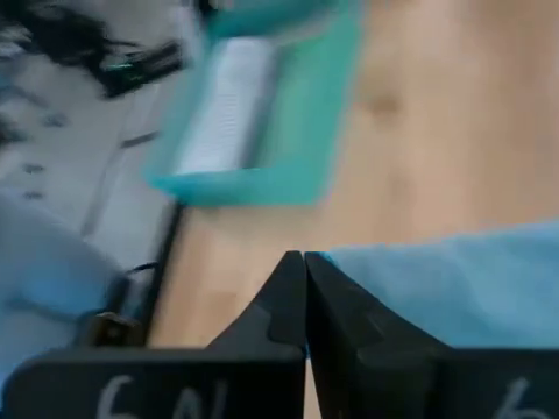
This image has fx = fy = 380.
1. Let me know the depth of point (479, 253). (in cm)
23.9 centimeters
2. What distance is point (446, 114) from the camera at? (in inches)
12.2 inches
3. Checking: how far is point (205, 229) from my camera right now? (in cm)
39.9 centimeters
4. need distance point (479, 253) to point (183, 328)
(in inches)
9.9 inches
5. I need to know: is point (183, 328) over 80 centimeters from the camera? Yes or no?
no
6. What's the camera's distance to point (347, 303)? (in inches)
2.9 inches
